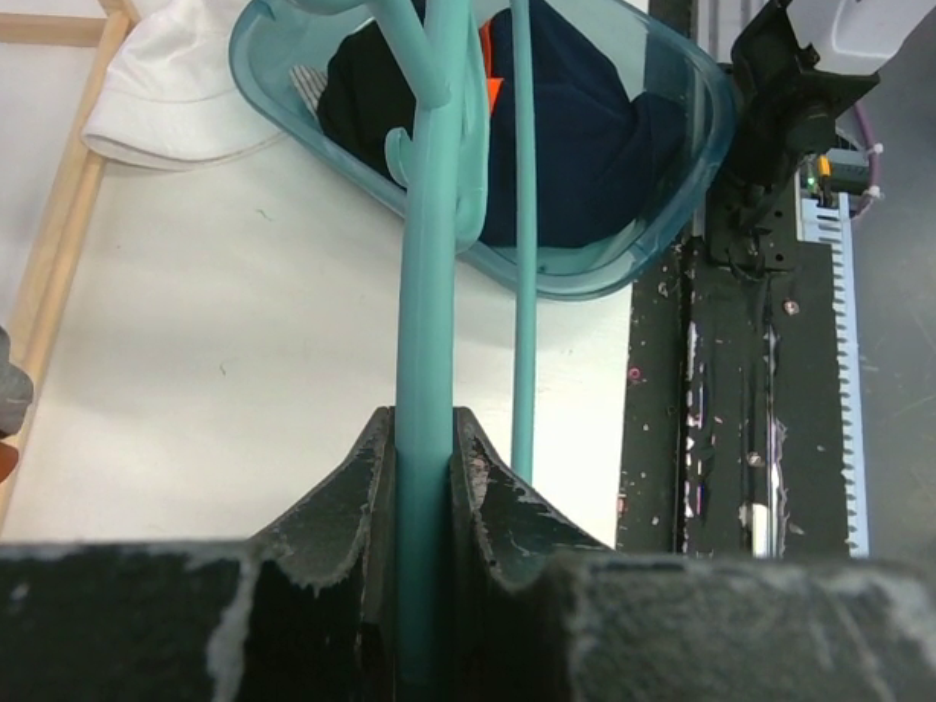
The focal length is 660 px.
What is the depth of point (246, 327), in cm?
51.9
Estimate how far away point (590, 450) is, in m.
0.48
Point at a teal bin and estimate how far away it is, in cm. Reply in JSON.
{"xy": [282, 37], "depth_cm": 54.5}
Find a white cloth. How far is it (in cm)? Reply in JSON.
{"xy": [174, 121], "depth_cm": 55.6}
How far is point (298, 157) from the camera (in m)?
0.57
